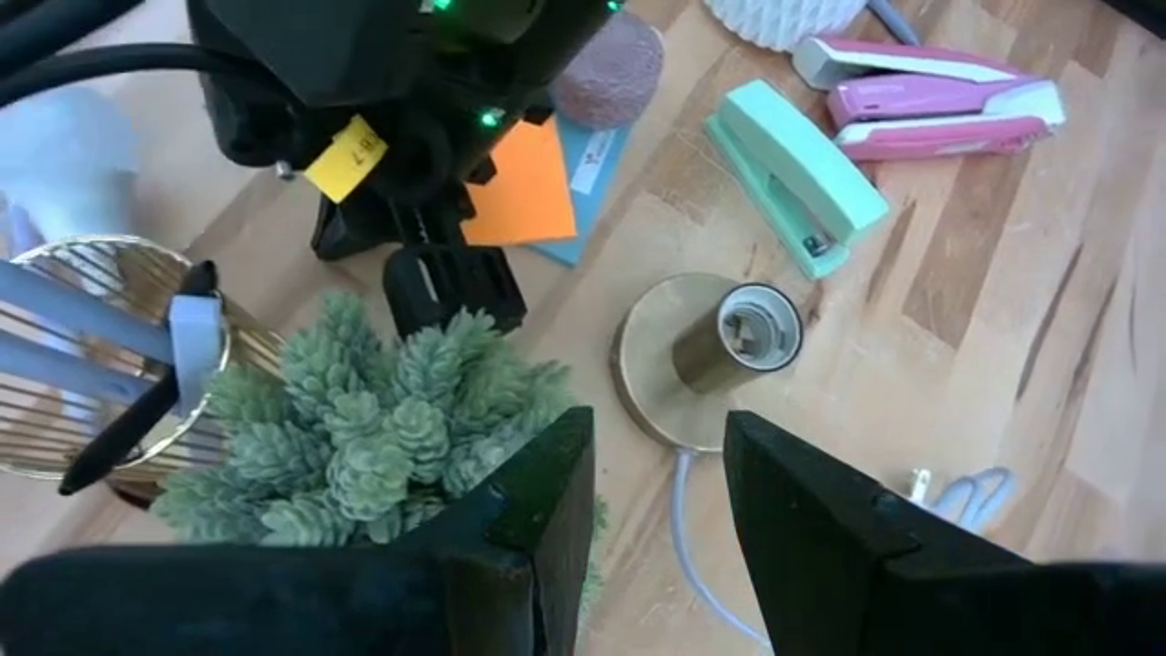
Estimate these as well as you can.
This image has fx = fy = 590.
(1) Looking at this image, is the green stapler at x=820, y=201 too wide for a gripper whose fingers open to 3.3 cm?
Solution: yep
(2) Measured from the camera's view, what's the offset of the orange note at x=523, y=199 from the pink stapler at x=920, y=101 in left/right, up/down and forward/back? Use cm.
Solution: 24.6 cm to the left; 7.5 cm down; 5.2 cm back
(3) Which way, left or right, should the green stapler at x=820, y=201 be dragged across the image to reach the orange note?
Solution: left
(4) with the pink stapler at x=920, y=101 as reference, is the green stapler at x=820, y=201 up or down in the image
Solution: down
